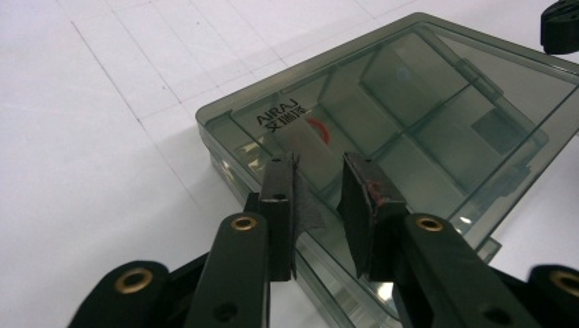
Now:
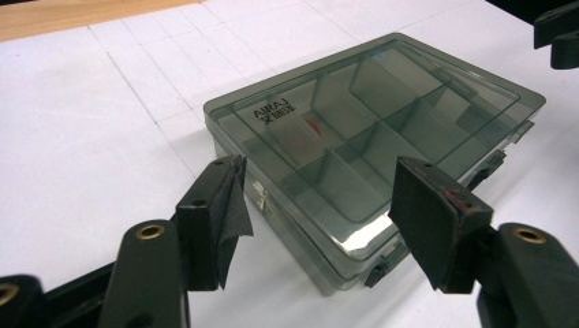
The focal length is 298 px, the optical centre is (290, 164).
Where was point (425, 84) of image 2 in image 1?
[448, 81]
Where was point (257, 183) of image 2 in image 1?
hidden
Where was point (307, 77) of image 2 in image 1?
[319, 73]
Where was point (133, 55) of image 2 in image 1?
[105, 27]
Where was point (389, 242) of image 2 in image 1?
hidden
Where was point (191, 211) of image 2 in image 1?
on the gripper
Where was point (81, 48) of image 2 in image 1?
[37, 15]
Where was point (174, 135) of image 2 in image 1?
[161, 137]
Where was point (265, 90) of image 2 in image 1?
[271, 93]
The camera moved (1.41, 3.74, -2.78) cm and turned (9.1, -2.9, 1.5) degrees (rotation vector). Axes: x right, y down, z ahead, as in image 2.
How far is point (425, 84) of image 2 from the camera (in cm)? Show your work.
Same point in image 1: (448, 81)
Lens distortion: small
Without the rotation = (448, 81) rotated by (-9.1, 2.9, -1.5) degrees = (461, 124)
Parallax in y = 124 - 84 = 40 px
Pixels from centre = 124 - 164 = -40 px
Depth = (focal length × move down - pixels from centre × move ahead) / parallax = (298 × 3.74 - (-40) × (-2.78)) / 40 = (1114.52 - 111.2) / 40 = 1003.32 / 40 = 25.1 cm
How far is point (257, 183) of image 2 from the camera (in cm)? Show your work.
Same point in image 1: hidden, so can't triangulate
Estimated depth ≈ 16.8 cm
